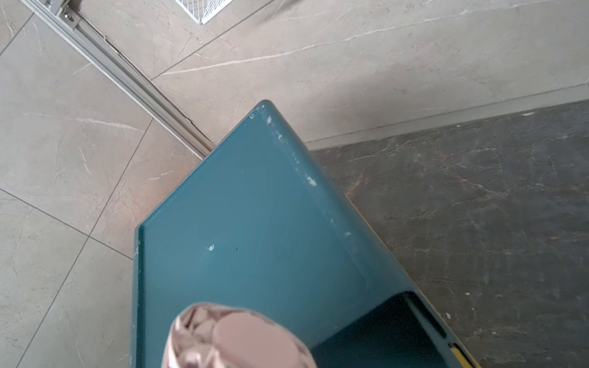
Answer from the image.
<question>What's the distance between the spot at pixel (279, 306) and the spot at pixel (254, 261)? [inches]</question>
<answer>1.4 in</answer>
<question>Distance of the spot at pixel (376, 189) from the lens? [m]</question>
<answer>0.460 m</answer>
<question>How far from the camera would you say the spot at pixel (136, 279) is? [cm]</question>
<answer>25.4 cm</answer>
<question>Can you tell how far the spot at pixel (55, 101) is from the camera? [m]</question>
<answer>0.505 m</answer>
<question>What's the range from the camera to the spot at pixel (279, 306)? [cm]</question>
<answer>16.4 cm</answer>
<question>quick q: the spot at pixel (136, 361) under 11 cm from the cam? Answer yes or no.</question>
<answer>No</answer>
